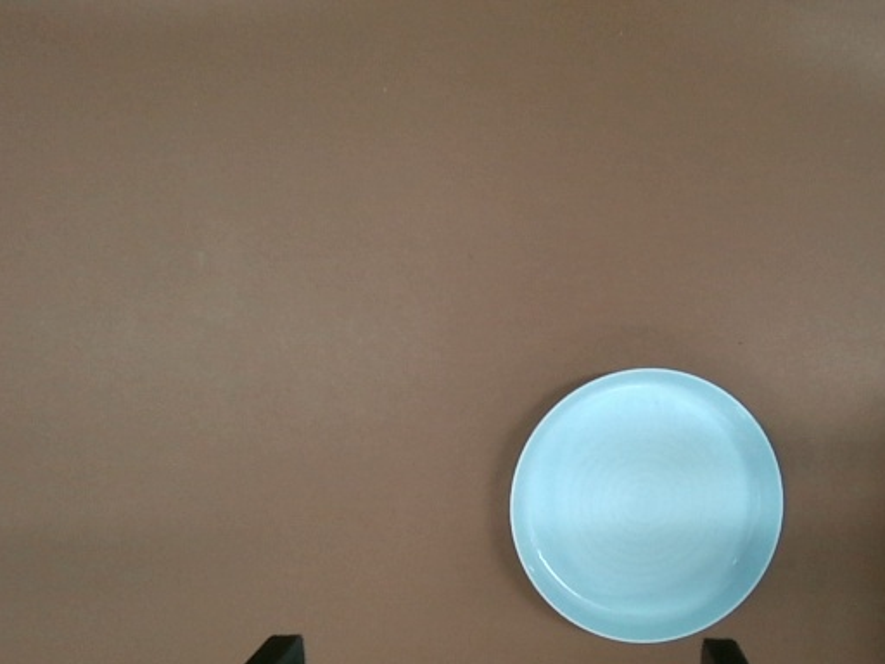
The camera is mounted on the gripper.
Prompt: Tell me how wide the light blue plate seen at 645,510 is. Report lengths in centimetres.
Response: around 18.7 cm

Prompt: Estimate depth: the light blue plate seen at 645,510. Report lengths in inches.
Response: around 18.3 in

